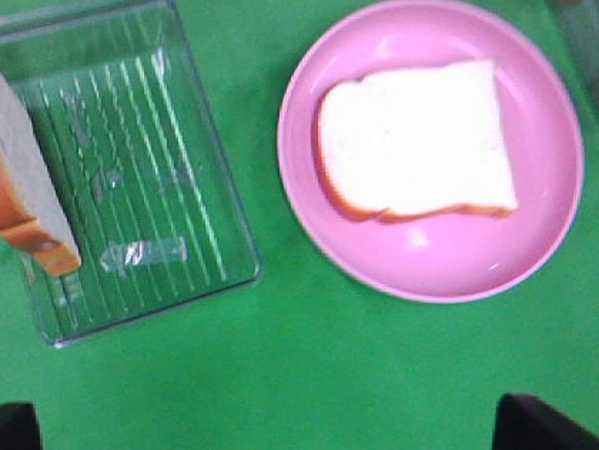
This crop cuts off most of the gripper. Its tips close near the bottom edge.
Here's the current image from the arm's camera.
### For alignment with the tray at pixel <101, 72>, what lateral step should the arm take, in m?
0.105m to the left

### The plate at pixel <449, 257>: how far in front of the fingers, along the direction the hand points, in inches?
13.8in

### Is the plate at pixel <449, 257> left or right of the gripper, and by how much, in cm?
13.2cm to the right

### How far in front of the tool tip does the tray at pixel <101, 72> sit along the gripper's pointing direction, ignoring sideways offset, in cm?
39.5cm

